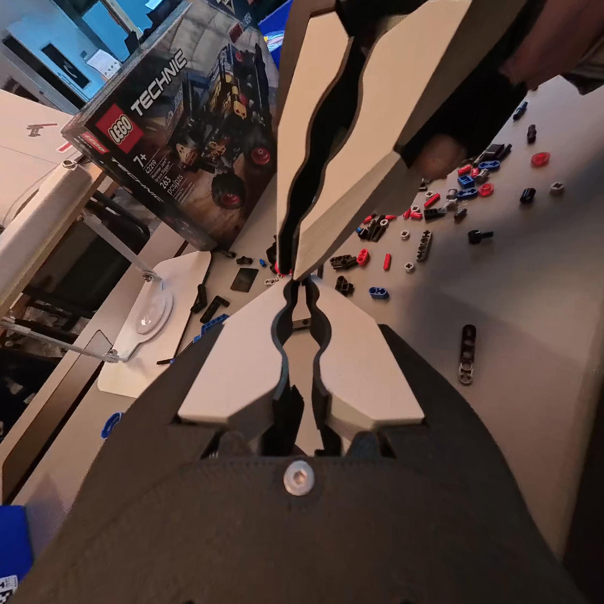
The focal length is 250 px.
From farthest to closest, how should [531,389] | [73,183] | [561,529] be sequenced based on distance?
[73,183], [531,389], [561,529]

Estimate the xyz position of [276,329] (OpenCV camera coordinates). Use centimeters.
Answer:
(-1.0, 1.0, 9.4)

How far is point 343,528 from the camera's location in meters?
0.04

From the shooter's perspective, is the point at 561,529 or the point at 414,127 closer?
the point at 414,127

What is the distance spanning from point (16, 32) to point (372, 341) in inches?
300.77

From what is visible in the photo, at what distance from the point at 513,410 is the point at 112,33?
7.53 m

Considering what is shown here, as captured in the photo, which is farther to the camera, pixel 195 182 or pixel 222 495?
pixel 195 182

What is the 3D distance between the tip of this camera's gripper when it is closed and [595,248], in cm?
18.3

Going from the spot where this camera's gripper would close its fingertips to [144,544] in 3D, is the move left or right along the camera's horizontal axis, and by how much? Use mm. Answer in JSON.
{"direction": "left", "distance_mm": 26}

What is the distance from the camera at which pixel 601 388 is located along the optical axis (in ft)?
0.42

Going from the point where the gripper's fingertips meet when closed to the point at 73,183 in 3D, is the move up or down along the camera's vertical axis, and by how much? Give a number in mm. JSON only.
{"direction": "up", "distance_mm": 112}

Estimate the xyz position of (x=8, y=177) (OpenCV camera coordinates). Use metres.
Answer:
(-0.291, -0.123, 0.252)

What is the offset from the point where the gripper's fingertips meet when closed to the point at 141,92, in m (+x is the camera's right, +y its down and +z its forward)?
(-0.157, -0.188, 0.095)

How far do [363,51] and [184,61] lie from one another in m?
0.27

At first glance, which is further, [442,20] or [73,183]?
[73,183]

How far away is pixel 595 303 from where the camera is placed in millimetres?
146

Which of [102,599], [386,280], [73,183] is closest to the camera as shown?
[102,599]

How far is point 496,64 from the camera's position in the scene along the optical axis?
0.07 metres

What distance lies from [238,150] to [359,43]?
283 mm

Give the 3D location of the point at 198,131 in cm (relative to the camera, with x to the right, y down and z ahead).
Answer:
(-12.2, -20.0, 29.8)

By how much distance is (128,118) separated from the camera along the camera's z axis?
24.3 cm

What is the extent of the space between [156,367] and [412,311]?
0.31 metres

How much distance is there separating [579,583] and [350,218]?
172 mm

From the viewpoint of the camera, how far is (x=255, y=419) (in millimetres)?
67

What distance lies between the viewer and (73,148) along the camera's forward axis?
29.3 cm

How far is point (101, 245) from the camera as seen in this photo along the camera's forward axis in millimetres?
1164

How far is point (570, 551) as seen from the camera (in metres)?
0.11
